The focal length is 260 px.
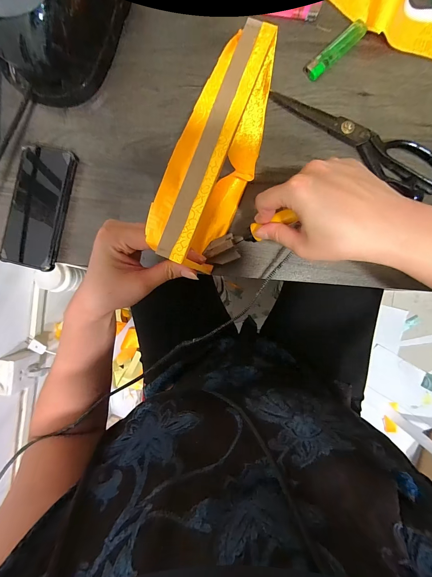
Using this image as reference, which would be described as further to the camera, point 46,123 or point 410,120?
point 46,123

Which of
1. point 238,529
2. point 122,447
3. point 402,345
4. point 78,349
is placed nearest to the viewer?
point 238,529

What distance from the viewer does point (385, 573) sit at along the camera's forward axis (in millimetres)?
142

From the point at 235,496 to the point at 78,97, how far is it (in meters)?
0.47

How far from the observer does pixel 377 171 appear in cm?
32.2

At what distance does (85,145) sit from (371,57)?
0.39m

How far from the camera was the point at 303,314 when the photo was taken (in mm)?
464

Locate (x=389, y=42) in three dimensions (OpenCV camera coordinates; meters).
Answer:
(0.214, -0.304, 0.324)

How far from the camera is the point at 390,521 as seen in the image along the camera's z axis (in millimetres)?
154

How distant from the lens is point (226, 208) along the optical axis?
0.34 metres

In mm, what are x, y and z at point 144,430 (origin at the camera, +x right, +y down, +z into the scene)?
(-69, 136, 251)

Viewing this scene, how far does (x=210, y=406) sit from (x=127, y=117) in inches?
15.23

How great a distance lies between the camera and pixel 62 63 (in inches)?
12.52

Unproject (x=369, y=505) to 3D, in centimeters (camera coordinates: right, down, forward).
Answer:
(9.5, 13.4, 16.3)

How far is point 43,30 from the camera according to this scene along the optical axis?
29.8 centimetres

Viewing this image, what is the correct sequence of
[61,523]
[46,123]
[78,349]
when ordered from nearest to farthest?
[61,523], [78,349], [46,123]

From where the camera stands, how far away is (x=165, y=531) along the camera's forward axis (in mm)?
171

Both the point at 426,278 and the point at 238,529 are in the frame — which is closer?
the point at 238,529

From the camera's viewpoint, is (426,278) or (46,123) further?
(46,123)

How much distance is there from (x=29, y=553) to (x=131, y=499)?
0.233 feet

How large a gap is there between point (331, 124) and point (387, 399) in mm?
1052

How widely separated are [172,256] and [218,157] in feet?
0.25

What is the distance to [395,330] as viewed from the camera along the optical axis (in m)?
1.02
